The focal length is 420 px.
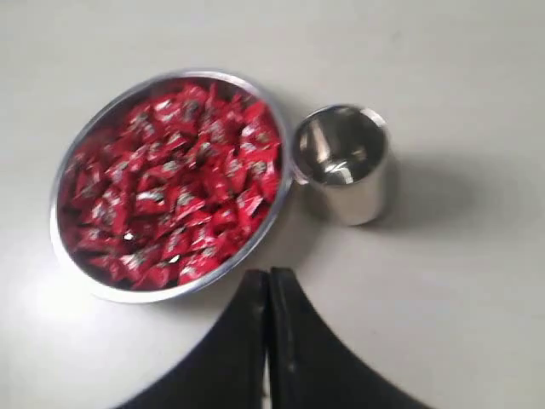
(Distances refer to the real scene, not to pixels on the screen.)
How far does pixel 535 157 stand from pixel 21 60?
2.014ft

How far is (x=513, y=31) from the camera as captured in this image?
371 mm

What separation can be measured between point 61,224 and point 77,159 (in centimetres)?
6.9

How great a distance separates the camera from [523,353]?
25.9 centimetres

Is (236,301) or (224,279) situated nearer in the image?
(236,301)

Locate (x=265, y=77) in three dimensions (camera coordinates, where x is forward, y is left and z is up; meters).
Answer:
(0.433, 0.006, 0.112)

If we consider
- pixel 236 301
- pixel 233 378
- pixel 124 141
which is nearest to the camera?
pixel 233 378

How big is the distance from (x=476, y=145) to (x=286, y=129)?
149 mm

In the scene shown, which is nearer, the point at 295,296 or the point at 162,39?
the point at 295,296

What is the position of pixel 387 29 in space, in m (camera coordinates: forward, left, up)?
(0.415, -0.114, 0.154)

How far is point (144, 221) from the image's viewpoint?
36.7cm

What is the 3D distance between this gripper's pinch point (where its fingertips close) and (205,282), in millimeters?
194

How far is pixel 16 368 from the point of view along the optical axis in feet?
1.176

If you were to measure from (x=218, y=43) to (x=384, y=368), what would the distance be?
1.220ft

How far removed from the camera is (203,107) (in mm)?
410

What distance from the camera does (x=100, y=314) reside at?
359 mm

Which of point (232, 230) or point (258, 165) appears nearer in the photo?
point (232, 230)

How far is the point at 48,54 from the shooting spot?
0.564 m

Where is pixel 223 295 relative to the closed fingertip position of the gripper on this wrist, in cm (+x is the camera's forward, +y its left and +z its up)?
(21.5, 3.7, -5.5)

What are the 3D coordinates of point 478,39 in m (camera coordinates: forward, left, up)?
(0.378, -0.185, 0.131)

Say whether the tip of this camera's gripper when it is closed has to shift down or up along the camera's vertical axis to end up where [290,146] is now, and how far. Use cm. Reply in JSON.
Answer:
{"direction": "up", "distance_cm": 5.9}

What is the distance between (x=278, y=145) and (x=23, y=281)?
27.2 cm

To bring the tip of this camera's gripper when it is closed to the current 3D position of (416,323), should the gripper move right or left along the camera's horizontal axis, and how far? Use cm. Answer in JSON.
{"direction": "right", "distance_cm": 9.9}

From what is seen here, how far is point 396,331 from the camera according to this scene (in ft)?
0.938

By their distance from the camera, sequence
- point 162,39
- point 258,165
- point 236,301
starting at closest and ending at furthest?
point 236,301 → point 258,165 → point 162,39

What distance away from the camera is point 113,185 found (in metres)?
0.394

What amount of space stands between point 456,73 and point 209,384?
0.370 meters
